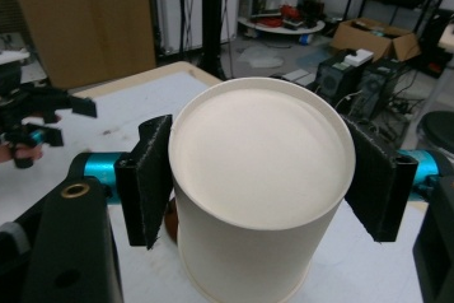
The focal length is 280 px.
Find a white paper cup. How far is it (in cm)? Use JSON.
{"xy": [262, 150], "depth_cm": 9.2}
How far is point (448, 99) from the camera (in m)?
1.87
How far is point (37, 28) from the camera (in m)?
1.52
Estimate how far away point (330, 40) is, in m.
2.98
